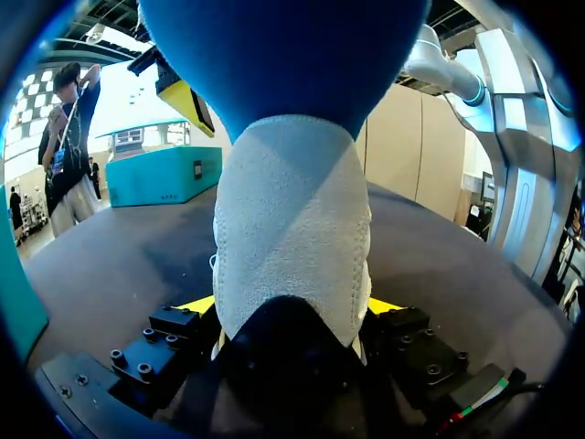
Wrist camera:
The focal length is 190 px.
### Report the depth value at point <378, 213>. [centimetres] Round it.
About 37 centimetres

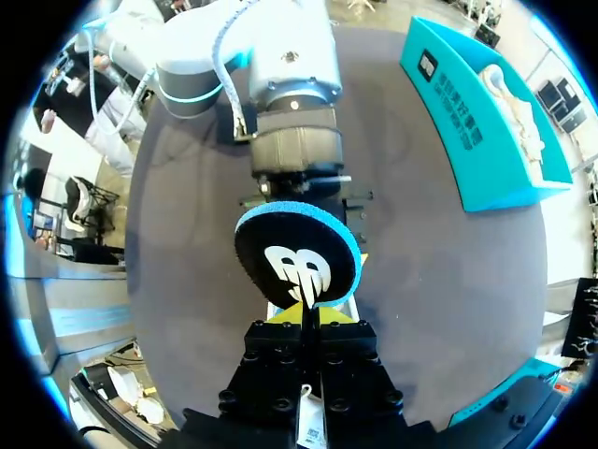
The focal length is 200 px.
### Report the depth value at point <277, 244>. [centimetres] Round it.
About 9 centimetres

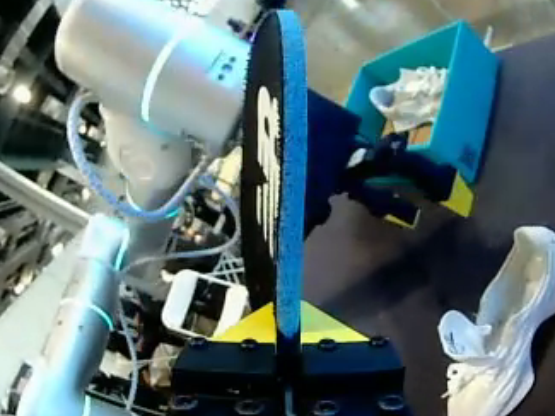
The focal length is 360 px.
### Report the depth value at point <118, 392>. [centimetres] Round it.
About 296 centimetres

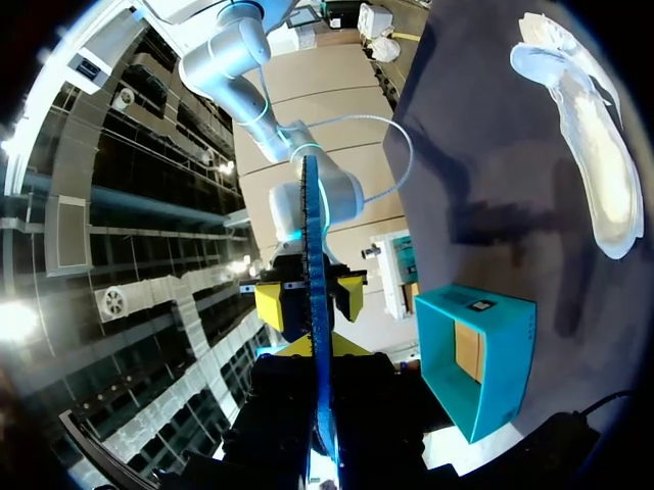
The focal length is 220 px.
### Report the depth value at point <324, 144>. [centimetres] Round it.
About 205 centimetres

